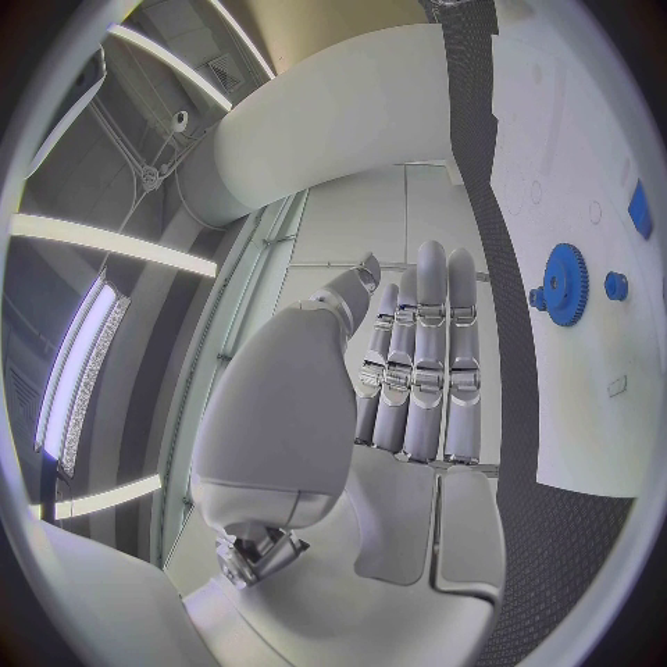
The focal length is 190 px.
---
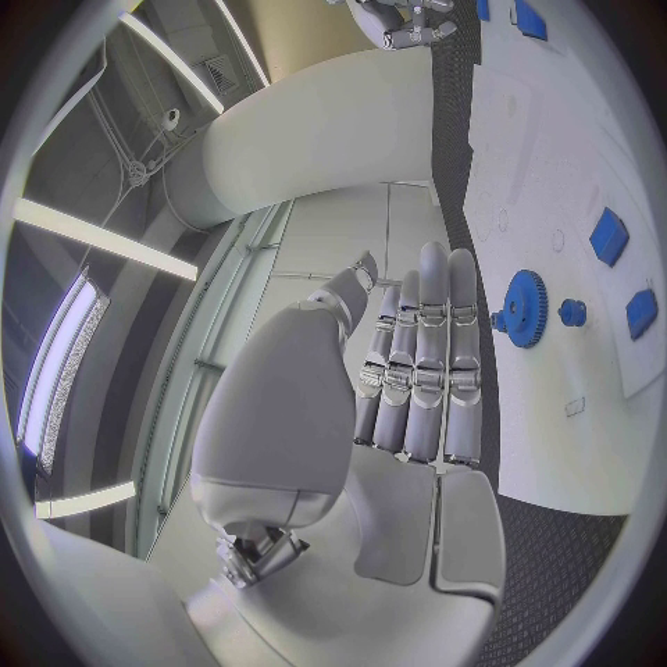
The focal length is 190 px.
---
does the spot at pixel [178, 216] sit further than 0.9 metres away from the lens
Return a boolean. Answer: true
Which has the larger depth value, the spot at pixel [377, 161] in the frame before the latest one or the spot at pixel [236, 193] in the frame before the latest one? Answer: As for the spot at pixel [377, 161] in the frame before the latest one and the spot at pixel [236, 193] in the frame before the latest one, the farther away is the spot at pixel [236, 193] in the frame before the latest one.
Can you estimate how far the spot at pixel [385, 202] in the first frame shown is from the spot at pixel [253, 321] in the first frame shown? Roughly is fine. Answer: The vector from the spot at pixel [253, 321] in the first frame shown to the spot at pixel [385, 202] in the first frame shown has a length of 1.4 metres.
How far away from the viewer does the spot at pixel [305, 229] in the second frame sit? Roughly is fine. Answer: The range from the camera to the spot at pixel [305, 229] in the second frame is 1.4 metres.
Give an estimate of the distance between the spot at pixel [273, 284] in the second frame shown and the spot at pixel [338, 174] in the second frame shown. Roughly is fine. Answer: The Euclidean distance from the spot at pixel [273, 284] in the second frame shown to the spot at pixel [338, 174] in the second frame shown measures 0.8 metres.
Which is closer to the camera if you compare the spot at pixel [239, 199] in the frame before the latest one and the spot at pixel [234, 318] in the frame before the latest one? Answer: Out of the spot at pixel [239, 199] in the frame before the latest one and the spot at pixel [234, 318] in the frame before the latest one, closest to the camera is the spot at pixel [239, 199] in the frame before the latest one.
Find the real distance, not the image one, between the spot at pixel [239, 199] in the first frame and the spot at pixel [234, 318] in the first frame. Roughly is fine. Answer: Measured in 3D, the distance from the spot at pixel [239, 199] in the first frame to the spot at pixel [234, 318] in the first frame is 0.9 metres.
